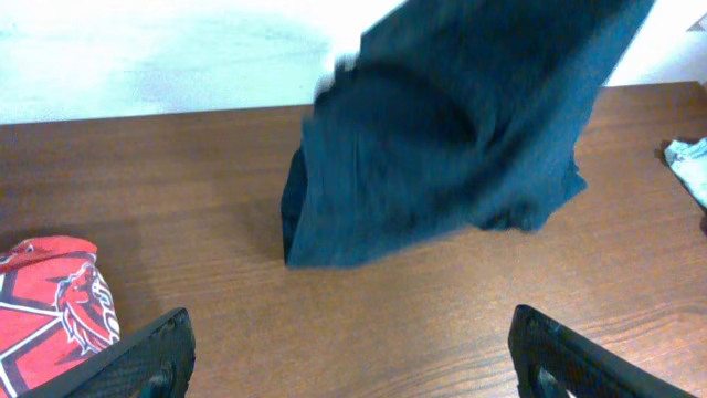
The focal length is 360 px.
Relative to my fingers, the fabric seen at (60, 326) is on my left.
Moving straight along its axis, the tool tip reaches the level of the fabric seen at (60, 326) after 13.7 centimeters.
